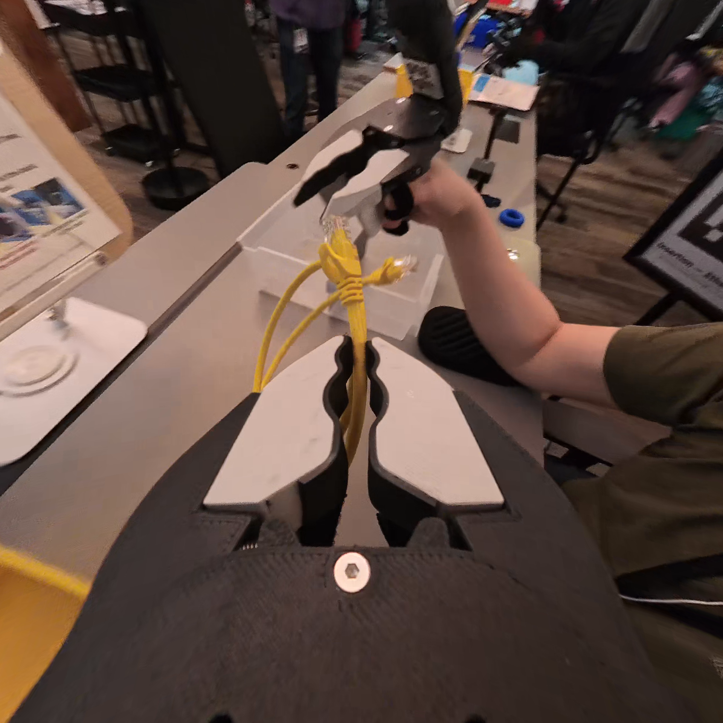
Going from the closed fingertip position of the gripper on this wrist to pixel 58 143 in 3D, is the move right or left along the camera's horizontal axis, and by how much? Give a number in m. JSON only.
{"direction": "left", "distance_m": 0.306}

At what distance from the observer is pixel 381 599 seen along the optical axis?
1.84 inches

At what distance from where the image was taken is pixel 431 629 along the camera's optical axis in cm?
4.4

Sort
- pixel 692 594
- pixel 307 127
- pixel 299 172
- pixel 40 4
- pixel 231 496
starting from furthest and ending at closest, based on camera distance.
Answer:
1. pixel 307 127
2. pixel 40 4
3. pixel 299 172
4. pixel 692 594
5. pixel 231 496

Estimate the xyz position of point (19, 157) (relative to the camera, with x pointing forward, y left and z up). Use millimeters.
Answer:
(282, 318, 190)

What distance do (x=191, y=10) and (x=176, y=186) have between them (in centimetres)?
123.7

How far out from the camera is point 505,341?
1.383 ft

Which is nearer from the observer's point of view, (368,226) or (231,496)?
(231,496)

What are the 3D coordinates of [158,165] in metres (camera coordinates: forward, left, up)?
(2.033, 1.359, 1.314)

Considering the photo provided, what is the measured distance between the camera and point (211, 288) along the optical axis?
0.518 metres

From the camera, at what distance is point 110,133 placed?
2.015m

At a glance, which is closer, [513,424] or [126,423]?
[126,423]

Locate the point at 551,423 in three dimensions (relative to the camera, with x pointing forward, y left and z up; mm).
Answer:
(571, -358, -116)

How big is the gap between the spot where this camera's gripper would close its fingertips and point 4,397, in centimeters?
49.3

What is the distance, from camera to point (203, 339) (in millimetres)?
456

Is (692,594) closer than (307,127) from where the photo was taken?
Yes

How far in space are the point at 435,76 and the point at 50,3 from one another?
8.238 feet

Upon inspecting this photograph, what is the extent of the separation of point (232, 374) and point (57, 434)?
0.204 metres

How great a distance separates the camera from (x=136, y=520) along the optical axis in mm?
61

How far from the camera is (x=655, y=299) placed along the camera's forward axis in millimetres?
1801

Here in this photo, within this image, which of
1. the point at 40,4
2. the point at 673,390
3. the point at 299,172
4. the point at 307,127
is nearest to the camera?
the point at 673,390

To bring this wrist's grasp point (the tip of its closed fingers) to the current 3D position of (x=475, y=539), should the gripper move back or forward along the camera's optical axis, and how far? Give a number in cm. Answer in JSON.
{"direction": "back", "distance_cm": 8.6}

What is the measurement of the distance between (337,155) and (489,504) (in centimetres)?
30.5

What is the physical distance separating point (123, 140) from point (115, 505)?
272.3 cm

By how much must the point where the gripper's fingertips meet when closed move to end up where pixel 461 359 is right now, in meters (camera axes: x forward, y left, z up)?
(0.325, -0.155, -0.005)

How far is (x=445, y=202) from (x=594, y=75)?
2.041 m

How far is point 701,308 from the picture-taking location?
612 millimetres
